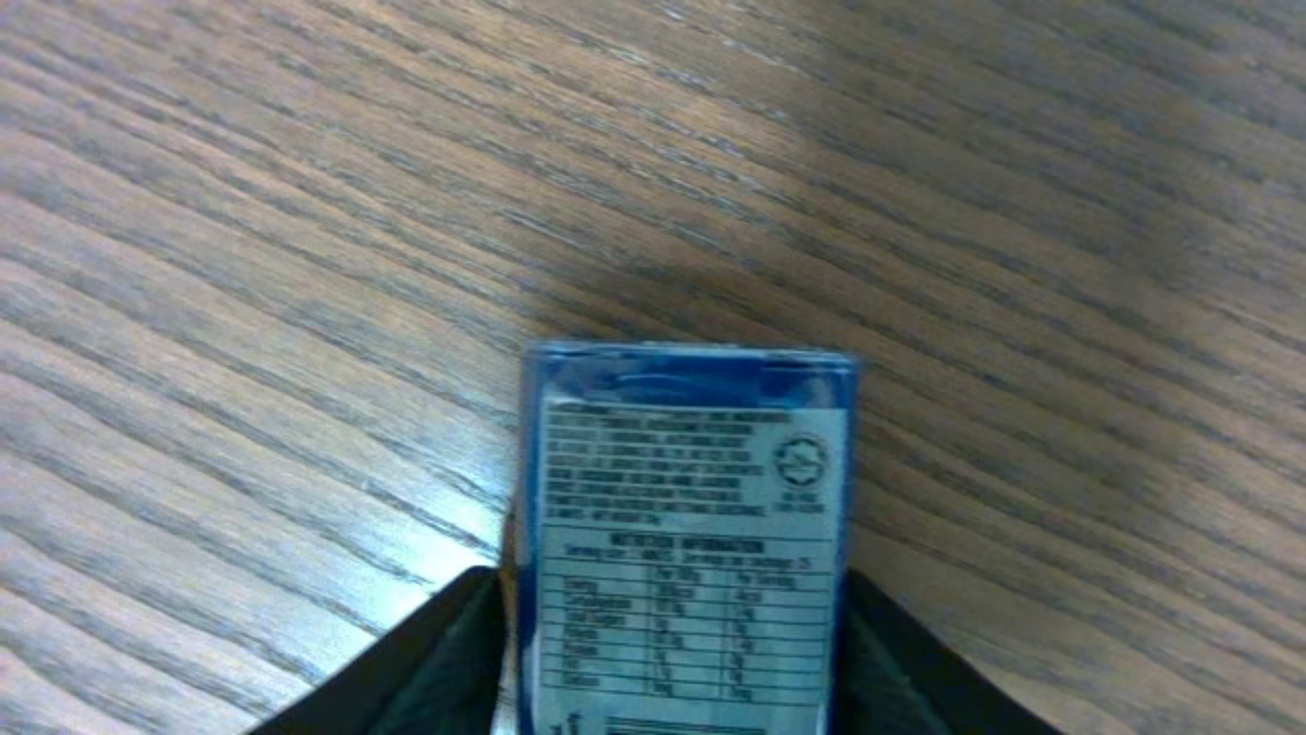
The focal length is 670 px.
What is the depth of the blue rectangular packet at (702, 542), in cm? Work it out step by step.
True size ≈ 3.7 cm
Edge pixels: (521, 535), (845, 549)
Size in the image = sqrt((845 - 521)^2 + (549 - 535)^2) = 324 px
Distance = focal length * true size / size in the image = 670 * 3.7 / 324 = 7.7 cm
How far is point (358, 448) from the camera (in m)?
0.101
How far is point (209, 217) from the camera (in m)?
0.100
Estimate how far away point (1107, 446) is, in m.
0.094
